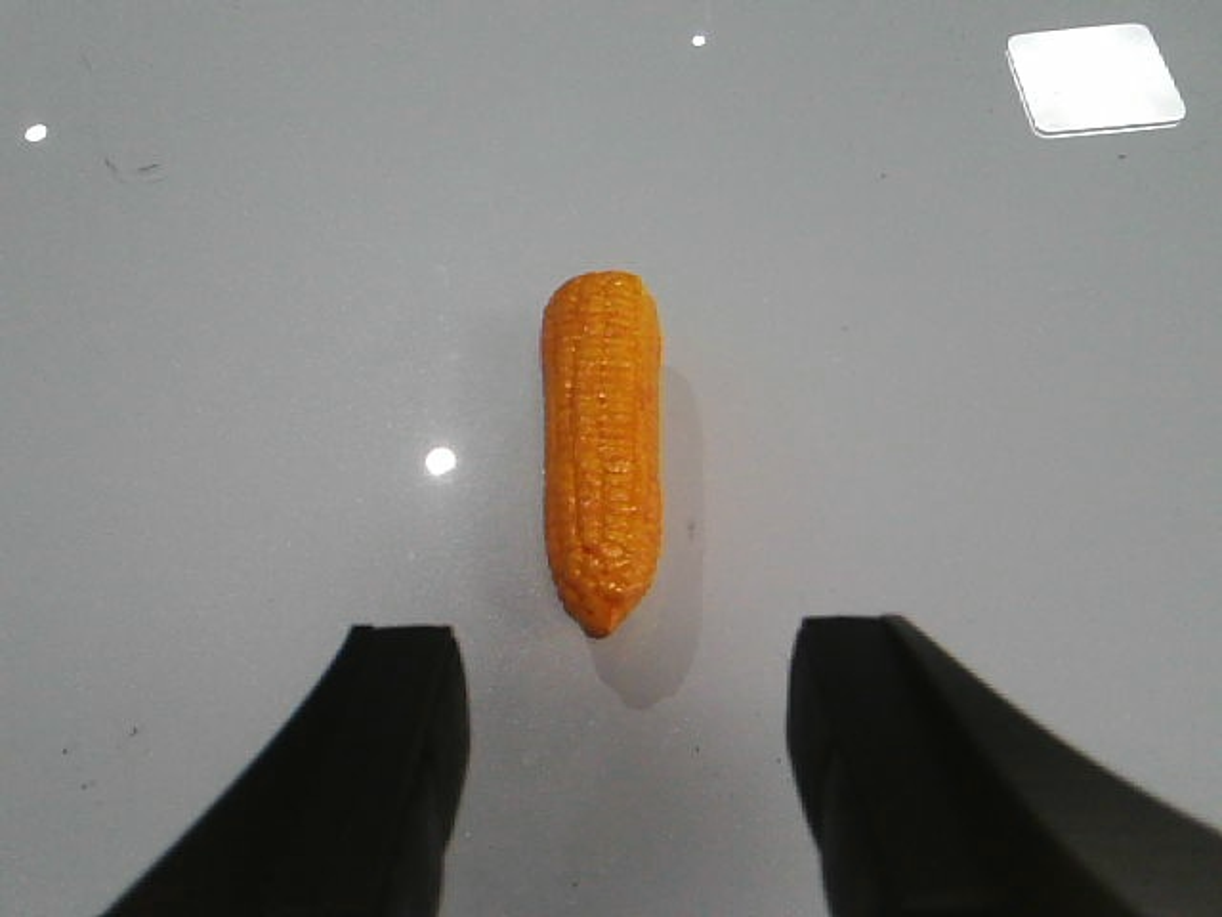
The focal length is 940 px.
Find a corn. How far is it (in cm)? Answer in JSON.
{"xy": [600, 342], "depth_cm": 32.5}
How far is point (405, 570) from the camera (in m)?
0.338
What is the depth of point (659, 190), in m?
0.420
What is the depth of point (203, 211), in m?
0.443
